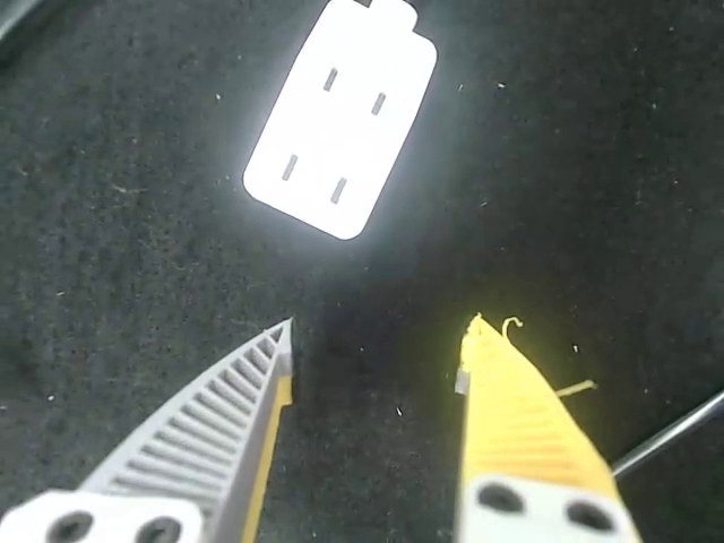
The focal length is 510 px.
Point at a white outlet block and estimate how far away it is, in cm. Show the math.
Location: (341, 119)
Endpoints: (286, 80), (406, 136)
Apparent size = sqrt((406 - 286)**2 + (136 - 80)**2) = 132 px
Physical size ~ 2.9 cm
Depth = focal length * physical size / apparent size = 510 * 2.9 / 132 = 11.2 cm
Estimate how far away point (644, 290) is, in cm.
14.1
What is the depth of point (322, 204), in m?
0.11
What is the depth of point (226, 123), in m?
0.13
